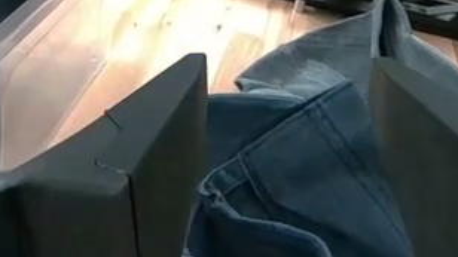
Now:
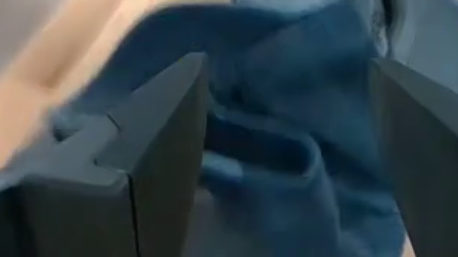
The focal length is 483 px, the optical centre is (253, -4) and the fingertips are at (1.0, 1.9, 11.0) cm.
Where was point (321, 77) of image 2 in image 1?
[331, 163]
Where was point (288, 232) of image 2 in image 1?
out of view
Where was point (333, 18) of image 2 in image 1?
[337, 103]
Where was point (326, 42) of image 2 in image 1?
[332, 127]
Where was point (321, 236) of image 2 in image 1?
out of view
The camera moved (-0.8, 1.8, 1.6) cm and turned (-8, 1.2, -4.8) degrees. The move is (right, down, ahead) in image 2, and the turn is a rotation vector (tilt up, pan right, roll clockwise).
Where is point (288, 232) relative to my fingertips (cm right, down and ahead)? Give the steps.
Same point in image 1: out of view, so can't triangulate
Estimated depth ≈ 21.5 cm
Right of the camera = (x - centre x) * depth / focal length = (288 - 253) * 21.5 / 483 = 1.6 cm
Down from the camera = (y - centre y) * depth / focal length = (232 - (-4)) * 21.5 / 483 = 10.5 cm
Offset = (right, down, depth) - fingertips = (1.6, 10.5, 21.5) - (1.0, 1.9, 11.0) = (0.6, 8.6, 10.5) cm
Between the fingers? no
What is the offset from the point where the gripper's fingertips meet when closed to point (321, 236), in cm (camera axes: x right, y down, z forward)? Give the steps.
Same point in image 1: out of view, so can't triangulate
Estimated depth ≈ 21.2 cm
Right of the camera = (x - centre x) * depth / focal length = (321 - 253) * 21.2 / 483 = 3.0 cm
Down from the camera = (y - centre y) * depth / focal length = (236 - (-4)) * 21.2 / 483 = 10.5 cm
Offset = (right, down, depth) - fingertips = (3.0, 10.5, 21.2) - (1.0, 1.9, 11.0) = (2.0, 8.6, 10.2) cm
Between the fingers? no
